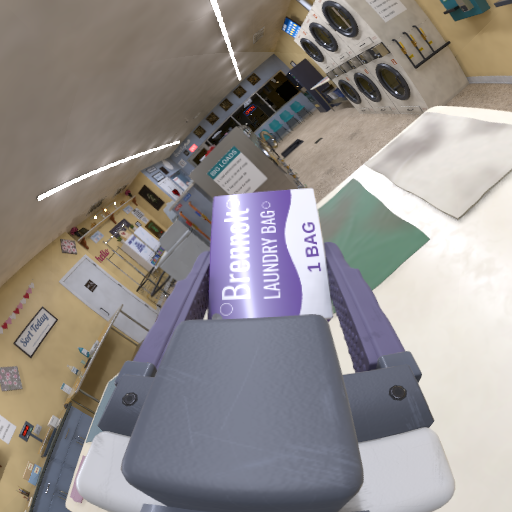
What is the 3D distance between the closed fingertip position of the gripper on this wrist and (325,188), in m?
3.295

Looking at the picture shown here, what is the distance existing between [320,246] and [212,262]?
0.205 feet

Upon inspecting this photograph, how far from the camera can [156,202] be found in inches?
305.49

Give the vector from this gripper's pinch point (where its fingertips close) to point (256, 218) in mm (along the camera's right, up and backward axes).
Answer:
(-8, 24, 11)

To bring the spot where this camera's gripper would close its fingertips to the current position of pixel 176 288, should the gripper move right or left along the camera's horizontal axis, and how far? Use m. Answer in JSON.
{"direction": "left", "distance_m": 0.048}

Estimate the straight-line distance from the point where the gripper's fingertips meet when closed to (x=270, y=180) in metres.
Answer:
2.648

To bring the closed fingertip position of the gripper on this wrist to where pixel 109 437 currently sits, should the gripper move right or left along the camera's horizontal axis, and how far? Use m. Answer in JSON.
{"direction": "left", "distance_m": 0.042}

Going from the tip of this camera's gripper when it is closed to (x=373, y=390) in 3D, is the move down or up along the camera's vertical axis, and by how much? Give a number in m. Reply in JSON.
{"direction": "down", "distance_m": 0.031}

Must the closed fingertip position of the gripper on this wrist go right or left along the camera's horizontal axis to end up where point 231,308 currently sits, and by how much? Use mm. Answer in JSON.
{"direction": "left", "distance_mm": 21}

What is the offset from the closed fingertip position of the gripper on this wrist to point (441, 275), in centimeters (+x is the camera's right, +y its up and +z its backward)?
(26.8, -2.7, -14.9)

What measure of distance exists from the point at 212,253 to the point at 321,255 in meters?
0.063

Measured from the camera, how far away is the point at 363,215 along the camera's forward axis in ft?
1.887

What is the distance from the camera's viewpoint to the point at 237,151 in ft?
8.292

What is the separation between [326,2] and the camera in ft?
6.147

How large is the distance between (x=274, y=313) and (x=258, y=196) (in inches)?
2.99

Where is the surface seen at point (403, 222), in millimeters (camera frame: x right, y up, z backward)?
(290, 66, -451)

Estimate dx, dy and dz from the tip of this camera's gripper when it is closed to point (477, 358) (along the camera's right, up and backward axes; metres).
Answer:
(0.246, -0.116, -0.036)

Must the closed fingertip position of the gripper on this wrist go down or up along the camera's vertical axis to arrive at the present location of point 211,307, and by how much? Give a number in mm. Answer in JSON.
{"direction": "down", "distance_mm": 26}

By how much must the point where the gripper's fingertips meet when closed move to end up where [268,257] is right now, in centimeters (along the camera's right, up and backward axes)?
(-0.1, 0.1, 2.3)

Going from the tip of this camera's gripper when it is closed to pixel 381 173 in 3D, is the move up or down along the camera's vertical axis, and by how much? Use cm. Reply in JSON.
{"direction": "up", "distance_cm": 22.4}
